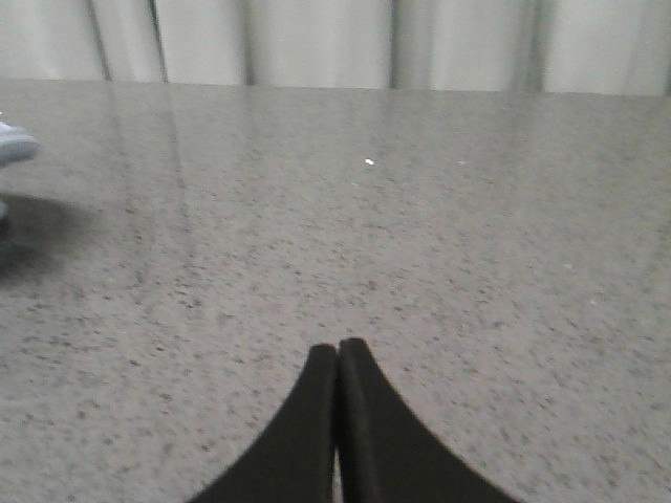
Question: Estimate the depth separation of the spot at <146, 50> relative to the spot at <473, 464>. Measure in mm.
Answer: About 395 mm further away.

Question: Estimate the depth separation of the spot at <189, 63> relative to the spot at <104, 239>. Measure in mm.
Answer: About 265 mm further away.

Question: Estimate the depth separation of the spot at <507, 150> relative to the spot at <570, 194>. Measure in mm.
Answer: About 68 mm further away.

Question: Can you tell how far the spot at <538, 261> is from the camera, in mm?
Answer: 289 mm or so.

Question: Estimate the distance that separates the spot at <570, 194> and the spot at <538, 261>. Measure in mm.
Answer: Straight line: 95 mm.

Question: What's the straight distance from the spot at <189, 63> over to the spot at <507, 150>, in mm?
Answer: Approximately 364 mm.

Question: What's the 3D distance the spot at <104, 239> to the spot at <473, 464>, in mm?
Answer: I get 243 mm.

